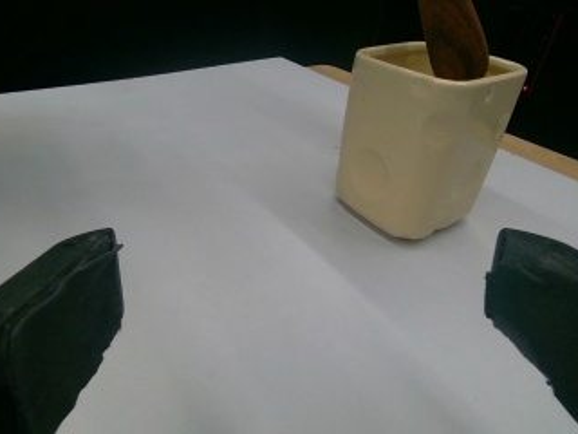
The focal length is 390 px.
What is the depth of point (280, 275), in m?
0.237
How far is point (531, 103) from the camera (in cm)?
160.8
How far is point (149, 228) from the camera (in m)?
0.269
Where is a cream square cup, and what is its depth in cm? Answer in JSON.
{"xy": [427, 122], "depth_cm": 21.3}
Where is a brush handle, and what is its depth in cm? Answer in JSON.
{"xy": [456, 38], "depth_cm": 22.0}
